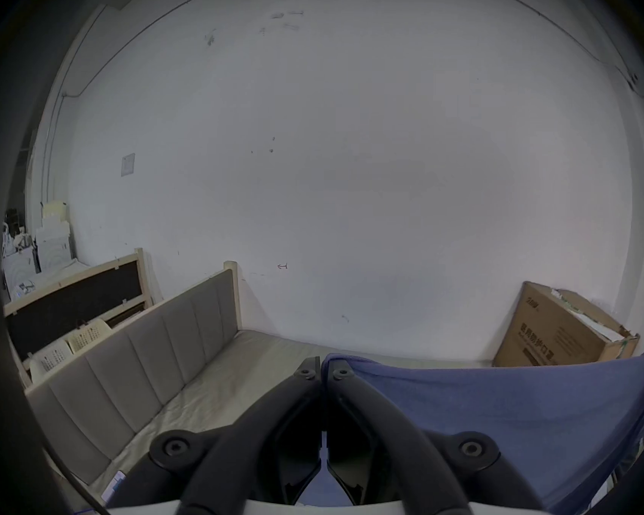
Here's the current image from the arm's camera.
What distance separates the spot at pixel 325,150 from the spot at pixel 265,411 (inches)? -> Straight line: 36.5 in.
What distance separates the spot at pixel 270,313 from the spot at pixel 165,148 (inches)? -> Straight line: 47.2 in.
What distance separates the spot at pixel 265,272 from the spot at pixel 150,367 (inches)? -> Straight line: 26.4 in.
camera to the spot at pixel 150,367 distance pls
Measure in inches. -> Estimated at 19.9 in.
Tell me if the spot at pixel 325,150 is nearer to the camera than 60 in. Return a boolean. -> True
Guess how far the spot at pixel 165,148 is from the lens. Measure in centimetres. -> The camera is 98.6 cm from the spot at pixel 165,148.
